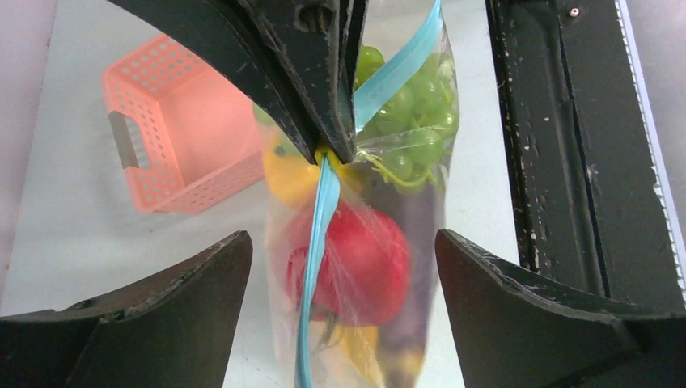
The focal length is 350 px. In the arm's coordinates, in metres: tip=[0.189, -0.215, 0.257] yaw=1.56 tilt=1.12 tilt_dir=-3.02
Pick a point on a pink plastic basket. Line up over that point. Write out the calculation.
Pink plastic basket: at (189, 153)
Spot straight below the gripper: (341, 239)
Gap right in the picture: about -0.285 m
Gap up in the picture: about 0.151 m
Picture right, in the arm's axes = (cos(yaw), sin(yaw)) = (cos(1.56), sin(1.56)) = (0.011, 1.000)
Picture up, in the arm's axes = (-sin(yaw), cos(yaw)) = (-1.000, 0.011)
Move = gap right * picture right + gap up * picture up = -0.285 * (0.011, 1.000) + 0.151 * (-1.000, 0.011) = (-0.154, -0.283) m
Goal = tip + move = (0.189, -0.215) + (-0.154, -0.283) = (0.035, -0.498) m
Length of the move = sqrt((-0.154)^2 + (-0.283)^2) = 0.322 m
Lined up before moving (within 0.02 m)? 0.322 >= 0.02, so no
